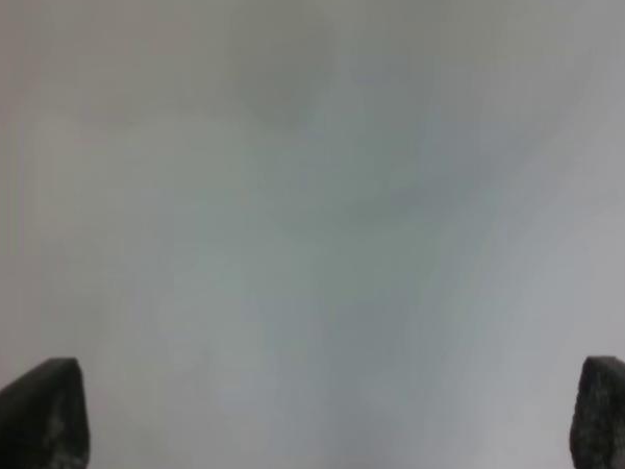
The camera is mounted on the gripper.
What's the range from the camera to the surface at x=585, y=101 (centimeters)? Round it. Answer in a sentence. In camera coordinates, the surface at x=585, y=101 has a depth of 29 cm.
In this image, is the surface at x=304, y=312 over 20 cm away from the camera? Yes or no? Yes
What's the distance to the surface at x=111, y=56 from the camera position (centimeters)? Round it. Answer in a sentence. Looking through the camera, the surface at x=111, y=56 is about 30 cm away.
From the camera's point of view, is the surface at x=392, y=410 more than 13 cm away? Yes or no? Yes
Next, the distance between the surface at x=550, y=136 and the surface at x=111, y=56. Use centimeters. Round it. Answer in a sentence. The straight-line distance between the surface at x=550, y=136 and the surface at x=111, y=56 is 21 cm.
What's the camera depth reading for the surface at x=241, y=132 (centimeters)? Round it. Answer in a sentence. From the viewpoint of this photo, the surface at x=241, y=132 is 30 cm away.
